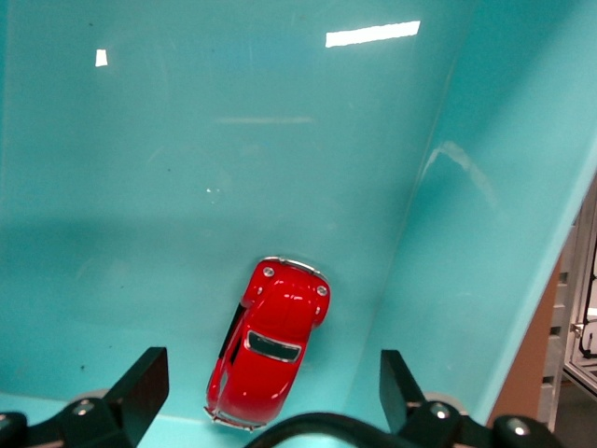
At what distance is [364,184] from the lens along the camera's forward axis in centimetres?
20.5

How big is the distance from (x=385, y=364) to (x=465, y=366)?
1.81 inches

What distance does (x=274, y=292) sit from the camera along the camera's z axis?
0.195 meters

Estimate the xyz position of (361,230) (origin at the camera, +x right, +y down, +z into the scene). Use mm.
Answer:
(35, 3, 211)

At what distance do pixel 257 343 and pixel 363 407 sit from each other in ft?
0.281

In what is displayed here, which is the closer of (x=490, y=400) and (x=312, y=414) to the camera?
(x=490, y=400)

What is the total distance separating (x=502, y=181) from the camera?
155mm

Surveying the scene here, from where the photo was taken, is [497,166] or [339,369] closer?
[497,166]

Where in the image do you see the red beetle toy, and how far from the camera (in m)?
(270,342), 0.194 m

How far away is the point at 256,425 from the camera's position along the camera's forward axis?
0.210 m

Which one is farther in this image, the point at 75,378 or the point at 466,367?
the point at 75,378

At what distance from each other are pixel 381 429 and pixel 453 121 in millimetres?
163

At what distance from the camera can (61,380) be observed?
22.3 cm

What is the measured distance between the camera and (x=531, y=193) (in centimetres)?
14.1

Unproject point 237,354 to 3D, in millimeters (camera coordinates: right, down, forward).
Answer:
(-34, 69, 194)

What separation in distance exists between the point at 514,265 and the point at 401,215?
7.6 cm

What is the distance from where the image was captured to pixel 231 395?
198 mm

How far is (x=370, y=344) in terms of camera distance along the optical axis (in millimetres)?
226
